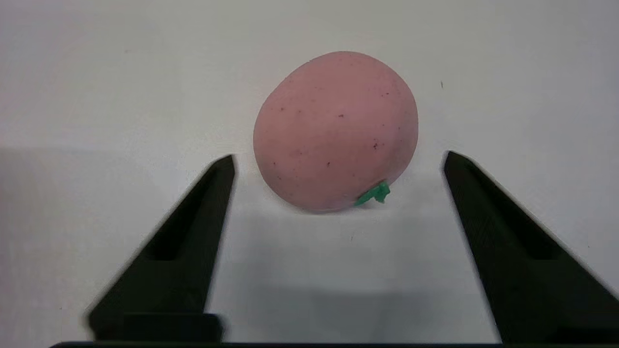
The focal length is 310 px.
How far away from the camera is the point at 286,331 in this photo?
12.9cm

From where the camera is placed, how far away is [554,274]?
0.07 meters

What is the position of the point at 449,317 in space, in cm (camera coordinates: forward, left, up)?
(13.4, -6.0, -6.1)

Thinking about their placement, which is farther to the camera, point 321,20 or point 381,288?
point 321,20

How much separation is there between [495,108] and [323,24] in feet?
0.31

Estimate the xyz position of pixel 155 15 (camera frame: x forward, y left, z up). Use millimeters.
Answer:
(151, 75, 78)

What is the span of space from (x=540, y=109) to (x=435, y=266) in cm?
9.5

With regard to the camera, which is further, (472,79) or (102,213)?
(472,79)

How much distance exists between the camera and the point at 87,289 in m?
0.13

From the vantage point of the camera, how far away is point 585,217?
14.5cm

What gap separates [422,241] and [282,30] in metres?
0.12

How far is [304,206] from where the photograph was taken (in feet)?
0.40

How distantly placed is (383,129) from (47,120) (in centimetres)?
14.7

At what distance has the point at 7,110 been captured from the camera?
0.455 feet

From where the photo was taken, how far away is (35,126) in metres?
0.14

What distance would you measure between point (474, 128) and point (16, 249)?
20.9cm

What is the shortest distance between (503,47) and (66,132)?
0.21 metres

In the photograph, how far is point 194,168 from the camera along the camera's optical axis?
5.46 inches

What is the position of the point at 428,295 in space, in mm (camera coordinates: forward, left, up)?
(135, -51, -52)

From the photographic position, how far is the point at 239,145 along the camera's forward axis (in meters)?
0.14
